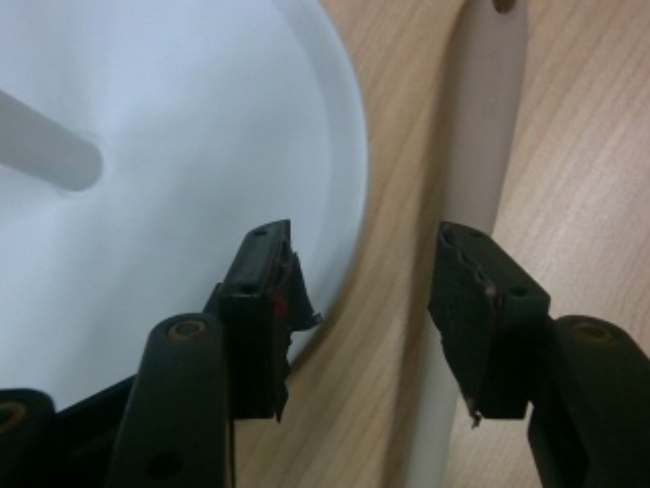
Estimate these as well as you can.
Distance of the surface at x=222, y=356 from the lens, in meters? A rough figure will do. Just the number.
0.07
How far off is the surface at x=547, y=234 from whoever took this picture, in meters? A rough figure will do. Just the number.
0.16
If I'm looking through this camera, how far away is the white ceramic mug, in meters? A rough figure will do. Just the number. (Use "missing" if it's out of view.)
missing
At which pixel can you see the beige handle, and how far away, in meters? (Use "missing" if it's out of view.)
x=476, y=123, 0.15 m
